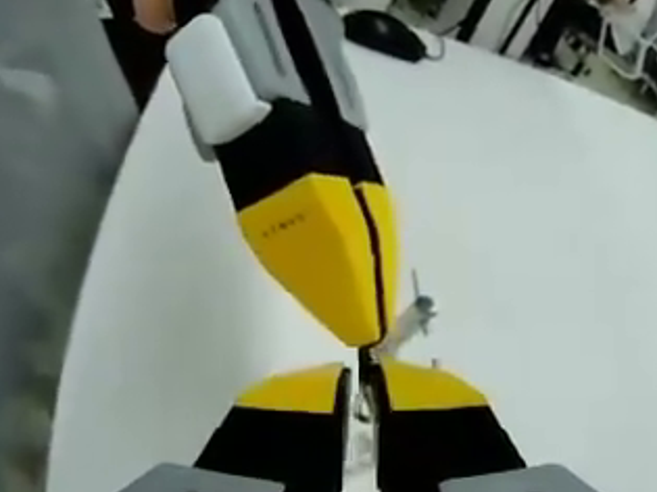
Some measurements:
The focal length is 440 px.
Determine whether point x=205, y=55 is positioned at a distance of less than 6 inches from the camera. yep
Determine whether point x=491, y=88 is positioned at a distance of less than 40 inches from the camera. yep
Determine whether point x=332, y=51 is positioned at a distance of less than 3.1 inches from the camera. nope
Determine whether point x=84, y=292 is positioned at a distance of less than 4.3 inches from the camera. nope
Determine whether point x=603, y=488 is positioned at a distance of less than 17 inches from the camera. yep
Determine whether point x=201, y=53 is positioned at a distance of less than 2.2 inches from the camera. nope
